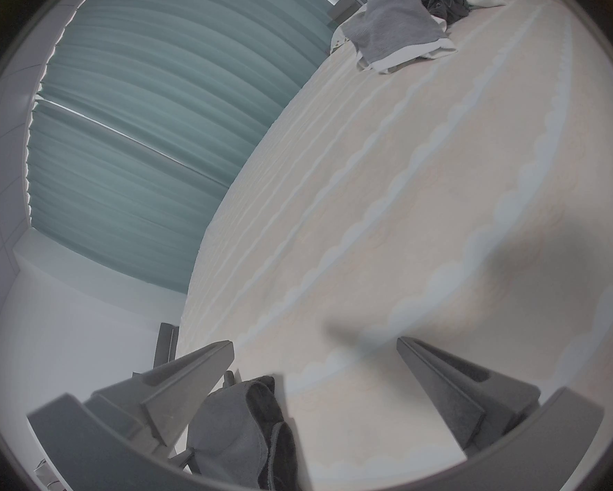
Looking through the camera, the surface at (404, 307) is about four inches away.
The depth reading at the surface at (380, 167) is six inches.
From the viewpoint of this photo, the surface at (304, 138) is fourteen inches away.
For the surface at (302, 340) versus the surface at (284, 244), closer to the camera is the surface at (302, 340).
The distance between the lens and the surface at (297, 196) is ten inches.
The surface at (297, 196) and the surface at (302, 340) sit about seven inches from each other.
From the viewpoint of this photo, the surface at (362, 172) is six inches away.
